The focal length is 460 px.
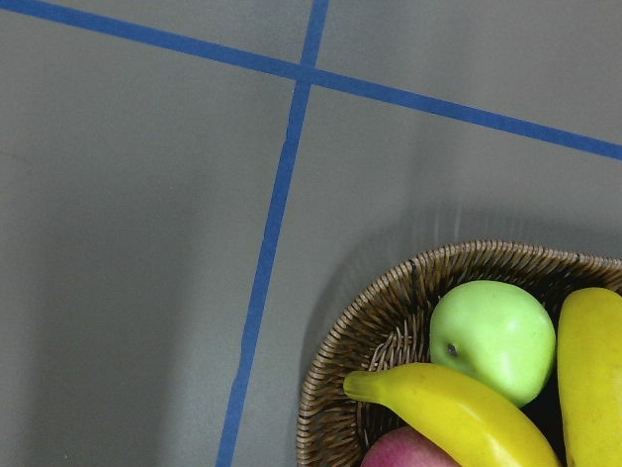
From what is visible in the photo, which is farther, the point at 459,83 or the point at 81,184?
the point at 459,83

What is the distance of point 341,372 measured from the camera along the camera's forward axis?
280 millimetres

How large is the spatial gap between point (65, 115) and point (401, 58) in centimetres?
21.5

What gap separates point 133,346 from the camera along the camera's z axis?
29.1cm

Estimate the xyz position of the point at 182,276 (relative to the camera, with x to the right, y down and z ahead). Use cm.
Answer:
(-8.2, 2.7, 29.1)

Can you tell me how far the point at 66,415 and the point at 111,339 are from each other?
56 mm

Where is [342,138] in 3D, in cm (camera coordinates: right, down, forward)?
(2.1, -6.2, 29.8)

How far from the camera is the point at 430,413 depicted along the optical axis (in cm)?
23.3

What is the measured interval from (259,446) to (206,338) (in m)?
0.081

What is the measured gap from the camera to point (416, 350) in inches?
11.84

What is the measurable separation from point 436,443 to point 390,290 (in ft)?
0.278

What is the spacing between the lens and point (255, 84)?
29.0 centimetres

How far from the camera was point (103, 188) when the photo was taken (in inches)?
11.14

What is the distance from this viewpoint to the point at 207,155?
0.948ft

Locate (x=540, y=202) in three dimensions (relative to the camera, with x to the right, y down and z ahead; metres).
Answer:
(0.159, -0.022, 0.316)

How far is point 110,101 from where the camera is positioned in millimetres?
280

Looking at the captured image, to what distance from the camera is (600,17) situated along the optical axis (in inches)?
12.30

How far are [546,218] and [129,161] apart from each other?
11.05 inches

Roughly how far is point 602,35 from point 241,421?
36.0 cm

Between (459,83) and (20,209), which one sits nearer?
(20,209)
